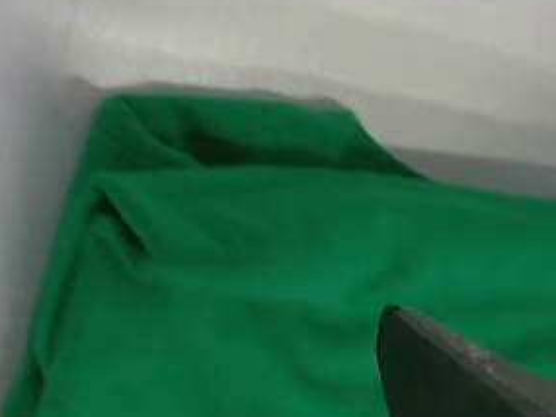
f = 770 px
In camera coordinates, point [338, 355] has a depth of 273 mm.
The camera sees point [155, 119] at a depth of 209 mm.
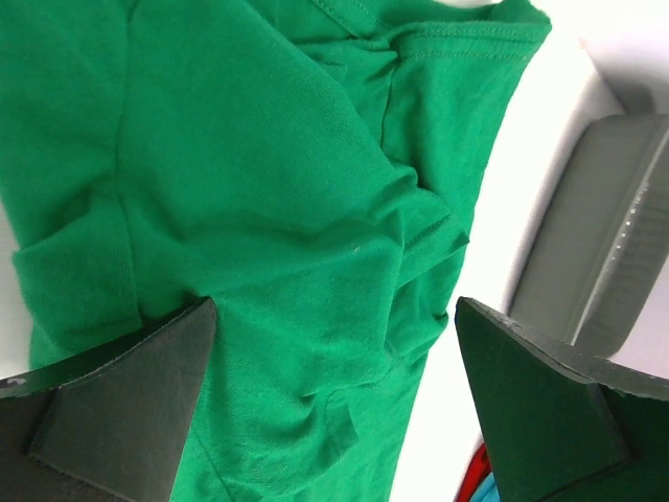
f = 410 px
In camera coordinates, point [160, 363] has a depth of 105 mm.
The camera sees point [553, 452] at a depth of 81 mm.
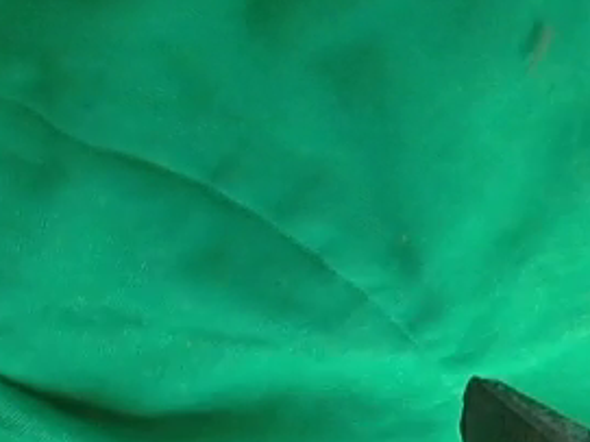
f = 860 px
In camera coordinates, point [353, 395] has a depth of 174 mm.
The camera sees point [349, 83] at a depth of 128 mm.
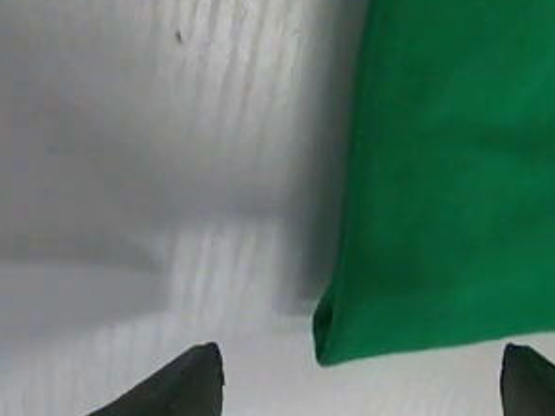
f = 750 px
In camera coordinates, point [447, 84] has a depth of 149 mm.
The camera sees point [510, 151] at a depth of 159 mm.
